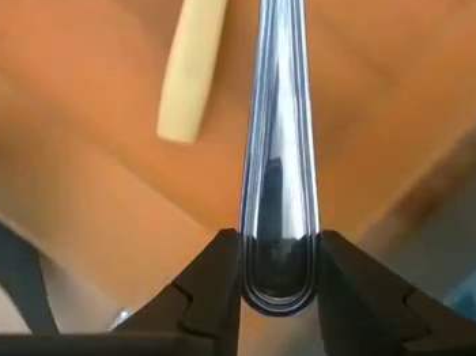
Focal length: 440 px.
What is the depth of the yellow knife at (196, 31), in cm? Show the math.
True span ≈ 1.8 cm
Endpoints: (176, 27), (220, 37)
Span in the image = √((220 - 176)² + (37 - 27)²) = 45 px
Depth = focal length × true span / span in the image = 440 × 1.8 / 45 = 17.6 cm
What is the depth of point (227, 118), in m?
0.201
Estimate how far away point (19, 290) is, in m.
0.230
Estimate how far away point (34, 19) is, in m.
0.198
